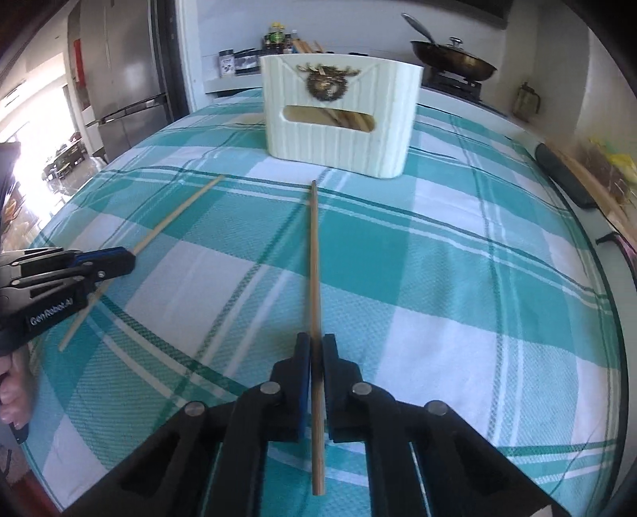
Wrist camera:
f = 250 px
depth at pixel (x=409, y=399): 10.7cm
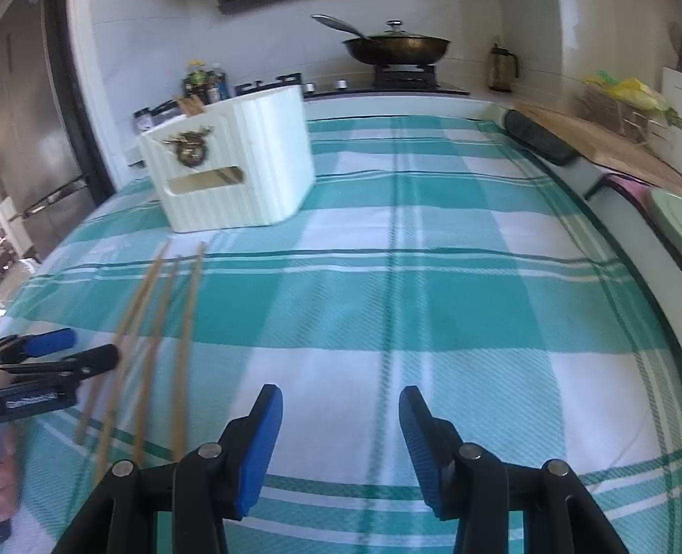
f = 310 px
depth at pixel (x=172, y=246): 29.4cm
